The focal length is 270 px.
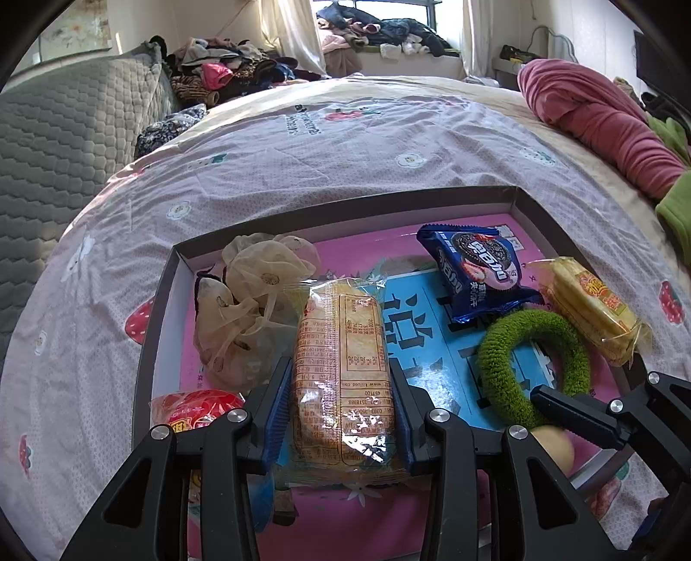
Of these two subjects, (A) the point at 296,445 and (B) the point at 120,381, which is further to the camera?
(B) the point at 120,381

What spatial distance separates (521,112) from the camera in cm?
53.3

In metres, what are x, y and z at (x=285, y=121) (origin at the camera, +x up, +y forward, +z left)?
(0.345, 0.436, 0.111)

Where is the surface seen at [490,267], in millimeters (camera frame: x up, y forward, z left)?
(17, 141, -89)

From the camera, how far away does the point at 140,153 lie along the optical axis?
652mm

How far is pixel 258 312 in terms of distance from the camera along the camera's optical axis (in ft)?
0.423

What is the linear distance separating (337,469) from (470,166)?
31.0cm

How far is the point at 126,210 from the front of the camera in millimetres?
305

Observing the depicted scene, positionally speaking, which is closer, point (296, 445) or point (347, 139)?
point (296, 445)

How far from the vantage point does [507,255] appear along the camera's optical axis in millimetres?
147

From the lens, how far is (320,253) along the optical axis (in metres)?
0.197

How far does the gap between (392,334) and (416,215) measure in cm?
10.4

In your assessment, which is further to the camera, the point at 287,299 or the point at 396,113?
the point at 396,113

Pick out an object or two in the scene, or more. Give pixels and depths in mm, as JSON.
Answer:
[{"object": "shallow tray", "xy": [532, 206], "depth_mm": 179}, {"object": "blue cookie packet", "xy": [475, 272], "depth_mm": 139}, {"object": "bedspread", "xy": [302, 151], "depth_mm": 306}, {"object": "red wrapped snack", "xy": [194, 410], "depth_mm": 102}, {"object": "long cracker packet", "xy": [341, 363], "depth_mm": 102}]

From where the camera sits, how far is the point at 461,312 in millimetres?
143

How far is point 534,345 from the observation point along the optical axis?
135 millimetres

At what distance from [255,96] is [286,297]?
1.290 m

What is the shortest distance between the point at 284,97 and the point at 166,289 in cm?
96.1
